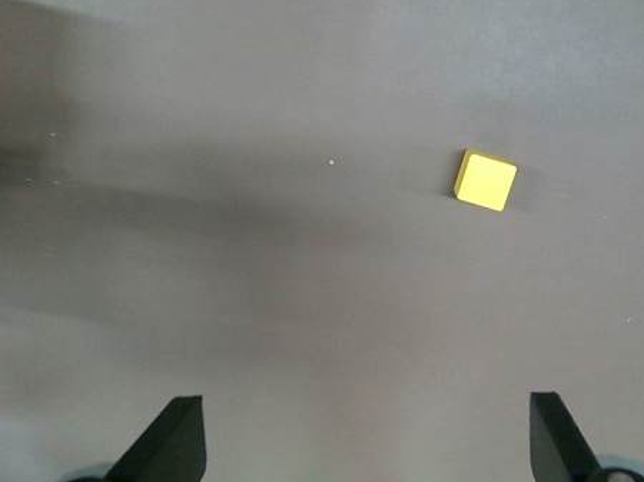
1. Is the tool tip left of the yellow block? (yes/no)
Yes
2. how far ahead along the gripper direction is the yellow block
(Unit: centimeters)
40.8
